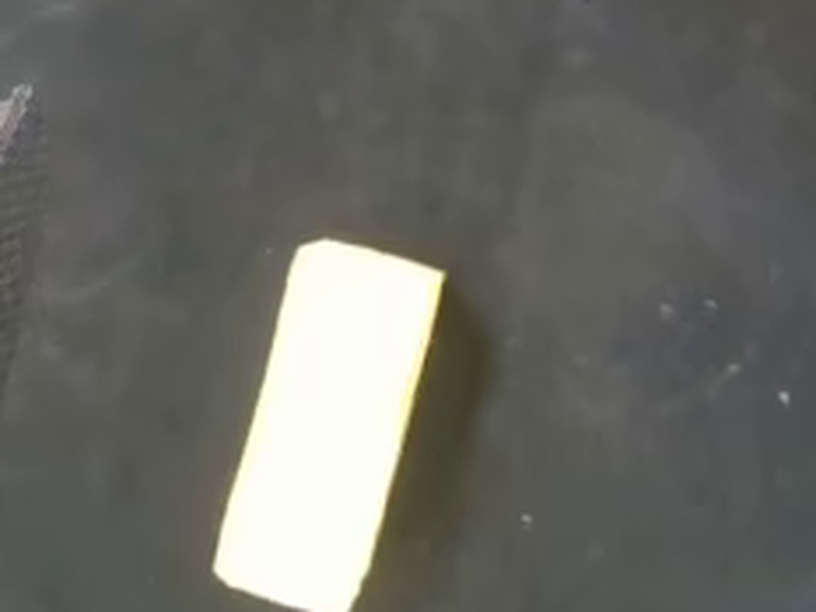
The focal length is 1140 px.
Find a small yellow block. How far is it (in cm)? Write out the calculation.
Location: (358, 309)
Opposite edges: (281, 602), (373, 254)
Apparent span = √((373 - 281)² + (602 - 254)²) = 360 px
Physical span ≈ 6.7 cm
Distance = focal length · physical span / apparent span = 1140 · 6.7 / 360 = 21.2 cm
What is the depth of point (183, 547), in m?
0.25
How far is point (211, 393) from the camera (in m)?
0.24
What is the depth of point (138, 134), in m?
0.25
